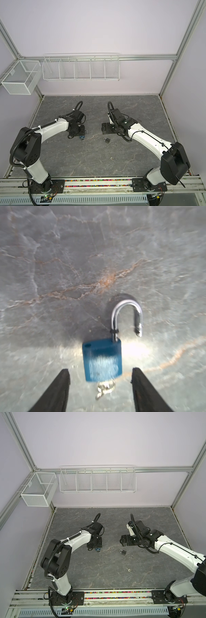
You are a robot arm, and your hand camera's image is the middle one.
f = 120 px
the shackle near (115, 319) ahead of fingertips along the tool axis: 35 mm
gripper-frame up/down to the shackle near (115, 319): up by 29 mm
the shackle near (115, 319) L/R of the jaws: right
